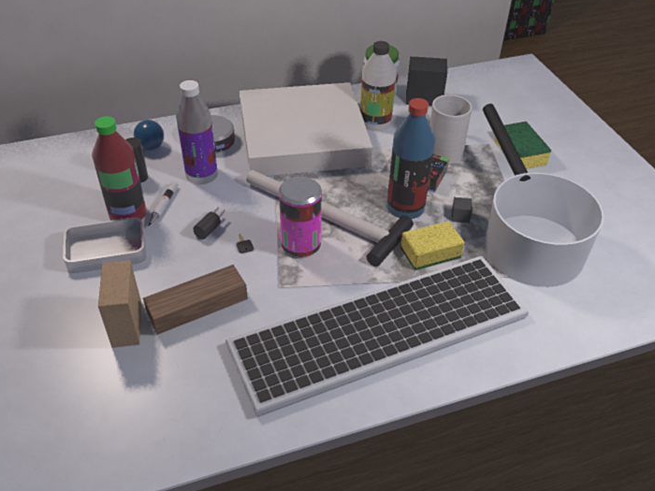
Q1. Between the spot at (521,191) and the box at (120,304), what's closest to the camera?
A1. the box at (120,304)

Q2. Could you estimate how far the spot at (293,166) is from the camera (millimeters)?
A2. roughly 1279mm

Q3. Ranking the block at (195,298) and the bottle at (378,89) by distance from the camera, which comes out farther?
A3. the bottle

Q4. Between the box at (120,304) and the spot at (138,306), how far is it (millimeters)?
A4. roughly 94mm

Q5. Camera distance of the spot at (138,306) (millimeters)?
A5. roughly 1036mm

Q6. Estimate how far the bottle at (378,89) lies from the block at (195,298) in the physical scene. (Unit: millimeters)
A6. roughly 561mm

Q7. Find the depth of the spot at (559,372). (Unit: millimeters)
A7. roughly 994mm

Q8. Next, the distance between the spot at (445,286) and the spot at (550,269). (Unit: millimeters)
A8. roughly 164mm

